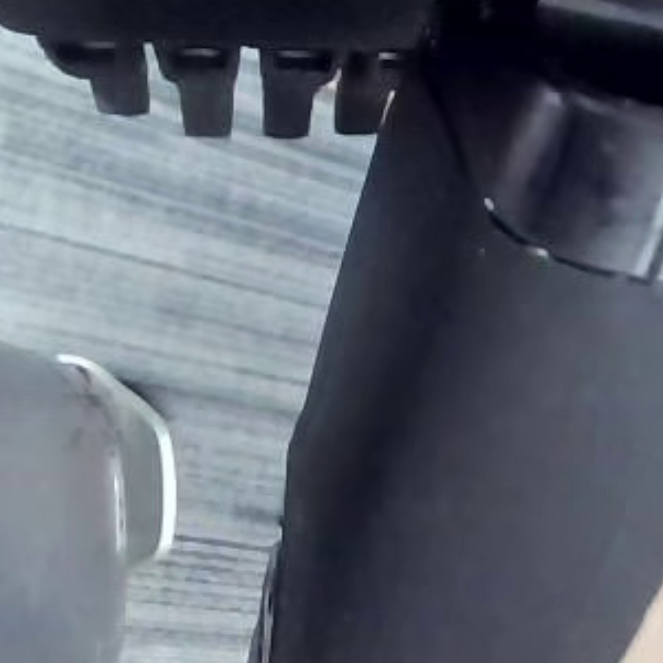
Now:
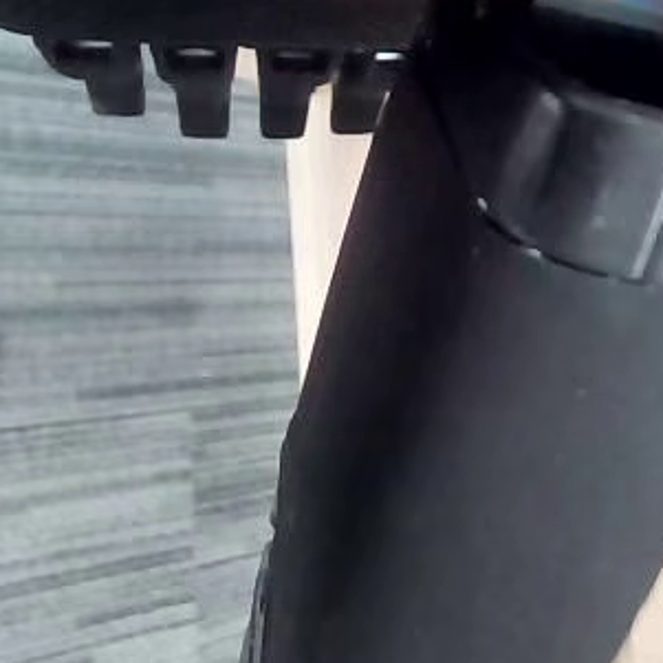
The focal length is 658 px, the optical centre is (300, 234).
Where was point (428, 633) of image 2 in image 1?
on the gripper
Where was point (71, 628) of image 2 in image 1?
out of view
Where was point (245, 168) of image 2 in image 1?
hidden
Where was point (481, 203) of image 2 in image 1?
on the gripper
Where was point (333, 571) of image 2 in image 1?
on the gripper
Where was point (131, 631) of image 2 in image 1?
out of view
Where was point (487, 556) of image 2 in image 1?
on the gripper
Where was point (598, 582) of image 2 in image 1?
on the gripper
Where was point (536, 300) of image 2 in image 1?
on the gripper
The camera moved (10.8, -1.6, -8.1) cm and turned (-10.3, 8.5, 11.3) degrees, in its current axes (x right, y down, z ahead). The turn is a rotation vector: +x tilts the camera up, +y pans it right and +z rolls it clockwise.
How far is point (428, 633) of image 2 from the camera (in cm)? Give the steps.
Match in image 1: it moves with the camera, so can't triangulate
Depth by eye ≈ 5.6 cm
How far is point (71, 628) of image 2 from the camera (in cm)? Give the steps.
Match in image 1: out of view, so can't triangulate
Depth by eye ≈ 55.9 cm
